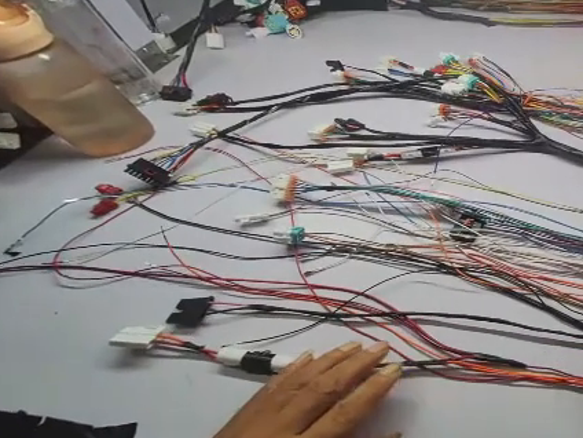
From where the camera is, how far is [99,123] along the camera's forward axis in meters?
0.570

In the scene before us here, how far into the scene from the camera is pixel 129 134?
590 millimetres

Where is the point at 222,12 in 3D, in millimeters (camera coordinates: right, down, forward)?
(-110, -485, 852)

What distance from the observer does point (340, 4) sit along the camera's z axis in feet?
2.468

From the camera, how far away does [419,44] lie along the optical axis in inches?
23.61

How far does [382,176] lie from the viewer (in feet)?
1.440

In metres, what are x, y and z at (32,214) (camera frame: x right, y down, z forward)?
(-0.220, -0.010, 0.548)

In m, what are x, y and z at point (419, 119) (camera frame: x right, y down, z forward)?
(0.139, -0.152, 0.480)

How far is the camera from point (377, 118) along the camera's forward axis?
1.642 ft

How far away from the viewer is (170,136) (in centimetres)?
59.3

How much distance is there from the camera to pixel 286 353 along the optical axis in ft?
1.093

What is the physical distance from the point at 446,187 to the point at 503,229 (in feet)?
0.274

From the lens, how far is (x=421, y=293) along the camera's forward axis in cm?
33.3
